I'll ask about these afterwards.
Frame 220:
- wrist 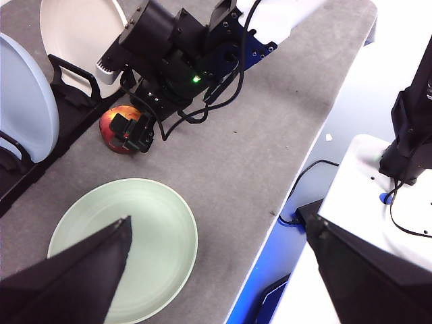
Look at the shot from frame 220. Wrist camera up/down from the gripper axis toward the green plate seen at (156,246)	Down.
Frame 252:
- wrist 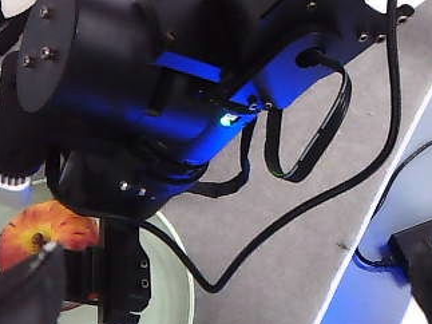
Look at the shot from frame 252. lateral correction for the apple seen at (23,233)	Left.
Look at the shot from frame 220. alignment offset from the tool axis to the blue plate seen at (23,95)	11 inches to the left, 0 inches up.
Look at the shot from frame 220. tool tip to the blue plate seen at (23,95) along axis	14 inches.
